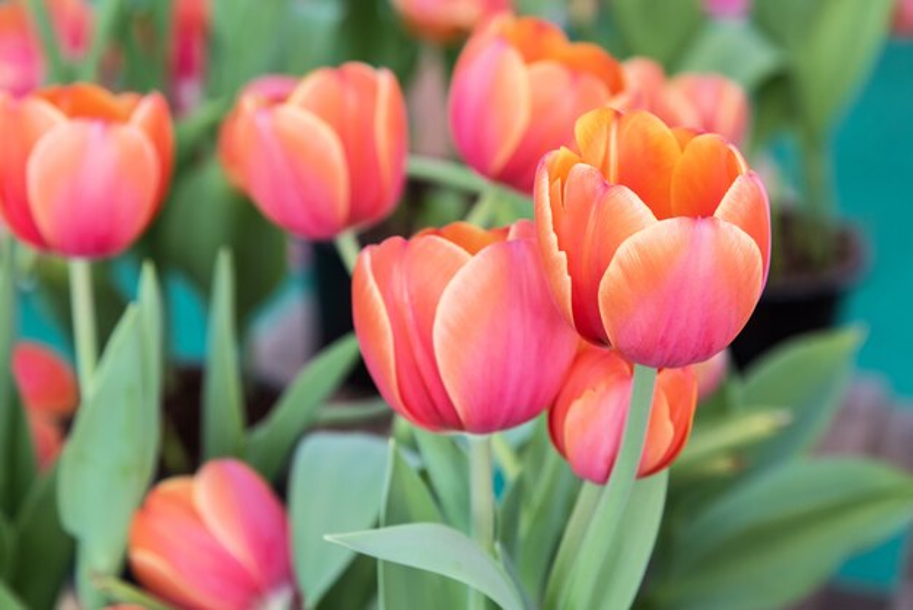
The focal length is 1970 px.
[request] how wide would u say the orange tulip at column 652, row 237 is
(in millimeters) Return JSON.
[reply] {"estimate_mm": 57}
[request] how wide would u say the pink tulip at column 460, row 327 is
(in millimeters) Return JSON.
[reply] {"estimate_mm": 60}
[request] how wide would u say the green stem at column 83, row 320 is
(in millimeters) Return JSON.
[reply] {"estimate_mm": 7}
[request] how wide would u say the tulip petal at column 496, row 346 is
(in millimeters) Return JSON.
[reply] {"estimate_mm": 38}
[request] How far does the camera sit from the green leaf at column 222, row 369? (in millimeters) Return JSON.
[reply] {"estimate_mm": 717}
